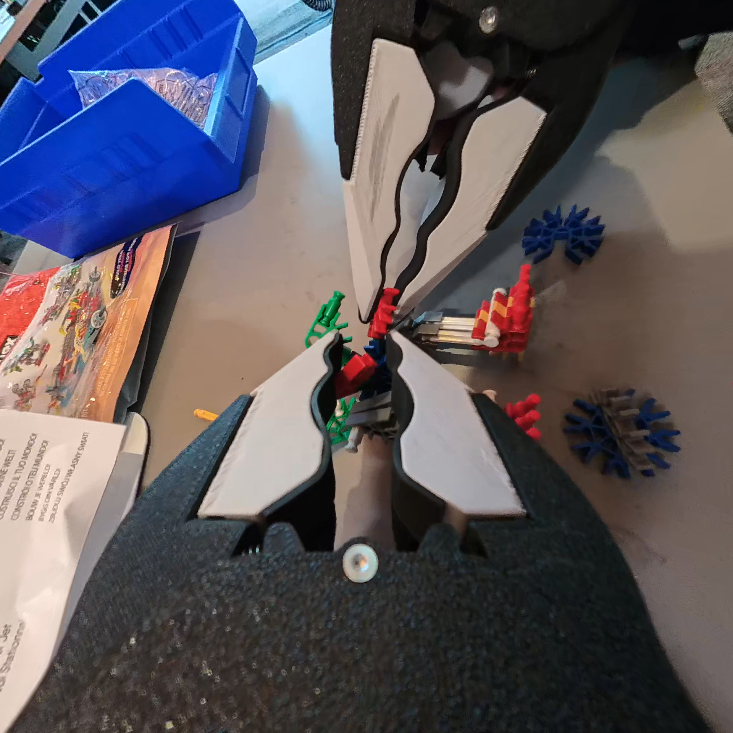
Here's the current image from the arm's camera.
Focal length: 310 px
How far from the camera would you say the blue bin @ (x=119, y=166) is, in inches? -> It's about 10.8 in away.
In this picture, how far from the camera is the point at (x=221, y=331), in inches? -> Somewhere near 9.7 in.
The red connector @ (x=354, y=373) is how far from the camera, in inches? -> I'd say 5.0 in.
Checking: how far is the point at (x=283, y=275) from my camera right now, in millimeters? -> 244 mm.
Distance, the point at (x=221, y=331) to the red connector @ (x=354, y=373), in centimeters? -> Around 16.7 cm, point to point.
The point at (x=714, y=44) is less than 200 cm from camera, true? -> yes
